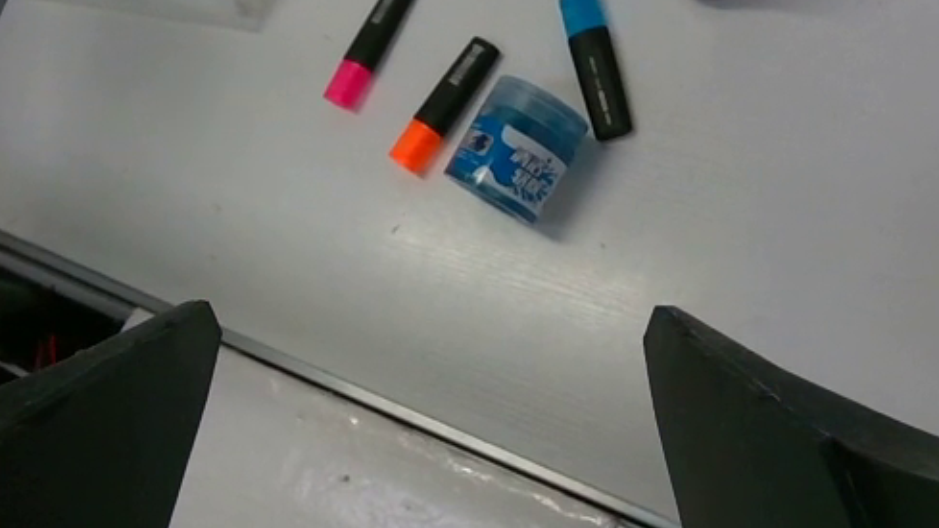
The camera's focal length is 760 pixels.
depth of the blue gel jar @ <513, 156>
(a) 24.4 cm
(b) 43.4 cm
(b)

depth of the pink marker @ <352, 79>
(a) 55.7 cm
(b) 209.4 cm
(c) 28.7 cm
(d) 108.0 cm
(a)

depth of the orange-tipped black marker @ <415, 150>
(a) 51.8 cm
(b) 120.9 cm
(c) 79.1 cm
(a)

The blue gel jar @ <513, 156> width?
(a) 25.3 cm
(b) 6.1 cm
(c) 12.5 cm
(b)

